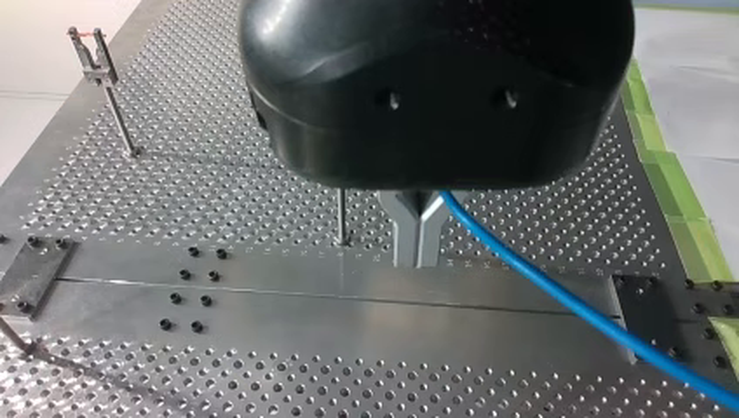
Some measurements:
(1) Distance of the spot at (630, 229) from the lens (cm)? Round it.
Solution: 61 cm
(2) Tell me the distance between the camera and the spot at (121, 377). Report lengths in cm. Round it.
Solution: 48 cm
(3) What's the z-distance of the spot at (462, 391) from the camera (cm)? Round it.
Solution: 48 cm
